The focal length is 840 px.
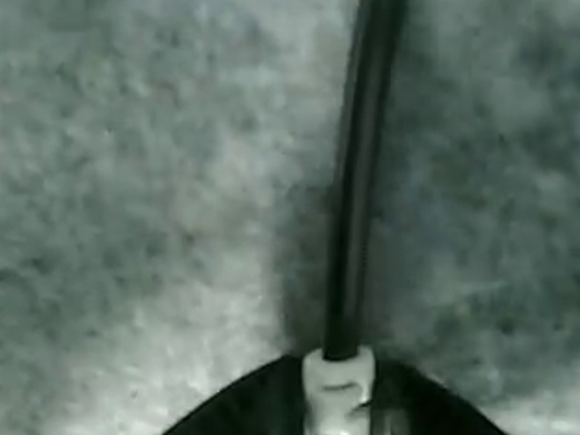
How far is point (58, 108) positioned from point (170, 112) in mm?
14

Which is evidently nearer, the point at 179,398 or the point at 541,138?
the point at 541,138

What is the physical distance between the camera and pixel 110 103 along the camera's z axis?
0.105 metres

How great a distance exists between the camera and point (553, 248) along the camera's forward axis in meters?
0.100

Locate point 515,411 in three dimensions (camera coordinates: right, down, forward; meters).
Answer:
(0.031, 0.027, 0.112)

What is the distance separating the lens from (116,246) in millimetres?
114

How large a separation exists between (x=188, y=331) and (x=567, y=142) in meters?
0.057

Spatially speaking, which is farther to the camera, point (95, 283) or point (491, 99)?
point (95, 283)

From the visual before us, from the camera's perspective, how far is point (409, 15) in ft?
0.302

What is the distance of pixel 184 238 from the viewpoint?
0.111m

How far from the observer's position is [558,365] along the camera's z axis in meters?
0.108

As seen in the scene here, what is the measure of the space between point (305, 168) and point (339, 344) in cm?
2.4

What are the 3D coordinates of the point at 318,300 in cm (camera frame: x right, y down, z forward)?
(0.4, 1.1, 11.1)

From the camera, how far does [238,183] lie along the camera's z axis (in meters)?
0.106

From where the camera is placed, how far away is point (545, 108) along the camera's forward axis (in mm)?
93

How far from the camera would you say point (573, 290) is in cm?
10.2

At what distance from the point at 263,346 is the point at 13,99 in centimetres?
4.4

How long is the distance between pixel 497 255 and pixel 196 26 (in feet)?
0.149

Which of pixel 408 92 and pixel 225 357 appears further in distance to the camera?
pixel 225 357

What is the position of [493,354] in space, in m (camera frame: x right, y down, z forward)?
(0.027, 0.018, 0.109)

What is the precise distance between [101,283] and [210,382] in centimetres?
2.1
